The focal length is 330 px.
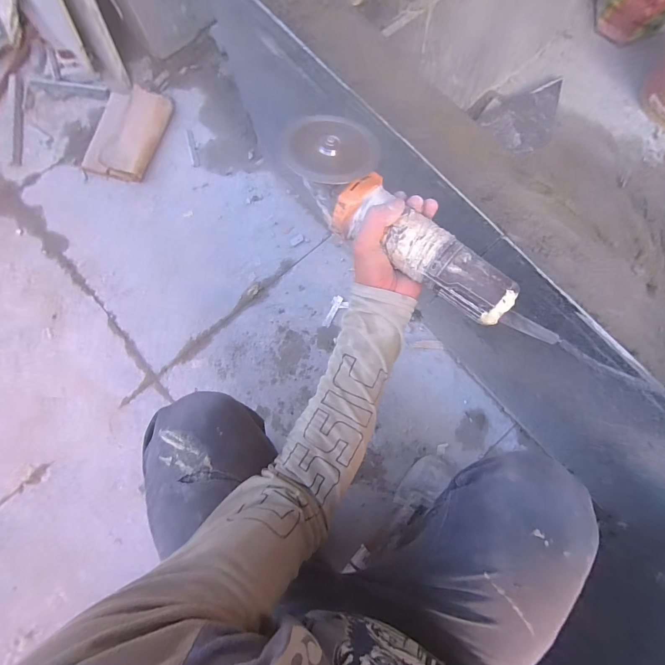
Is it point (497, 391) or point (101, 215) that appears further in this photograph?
point (101, 215)

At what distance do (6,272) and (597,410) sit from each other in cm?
122.2

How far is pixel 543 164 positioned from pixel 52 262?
56.42 inches

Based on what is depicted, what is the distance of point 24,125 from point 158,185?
39.9cm

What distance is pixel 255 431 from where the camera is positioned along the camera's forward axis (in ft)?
1.255

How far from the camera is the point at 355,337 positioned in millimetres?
373

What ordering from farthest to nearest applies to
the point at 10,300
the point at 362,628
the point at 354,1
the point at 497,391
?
the point at 10,300
the point at 497,391
the point at 354,1
the point at 362,628

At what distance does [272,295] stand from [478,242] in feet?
1.615

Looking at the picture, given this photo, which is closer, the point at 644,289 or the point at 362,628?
the point at 362,628

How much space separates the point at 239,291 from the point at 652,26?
5.491 ft

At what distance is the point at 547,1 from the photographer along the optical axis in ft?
3.150

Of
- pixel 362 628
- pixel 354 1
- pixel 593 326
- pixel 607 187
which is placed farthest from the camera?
pixel 607 187

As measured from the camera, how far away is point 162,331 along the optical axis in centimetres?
77.0

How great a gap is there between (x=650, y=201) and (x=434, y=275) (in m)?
1.214

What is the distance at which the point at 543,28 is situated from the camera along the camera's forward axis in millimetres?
1081

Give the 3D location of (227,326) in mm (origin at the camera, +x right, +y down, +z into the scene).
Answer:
(-242, -15, 767)

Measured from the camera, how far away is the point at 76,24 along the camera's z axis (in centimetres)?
76.8

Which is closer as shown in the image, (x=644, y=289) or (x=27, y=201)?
(x=644, y=289)

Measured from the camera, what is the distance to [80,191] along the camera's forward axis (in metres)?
0.828

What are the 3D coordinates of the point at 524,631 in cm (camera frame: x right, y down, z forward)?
(18.2, 28.5, 31.6)

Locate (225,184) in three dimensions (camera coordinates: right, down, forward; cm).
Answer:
(-27.1, -37.6, 84.3)

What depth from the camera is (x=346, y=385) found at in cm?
36.6

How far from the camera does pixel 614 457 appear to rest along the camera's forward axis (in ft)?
1.689
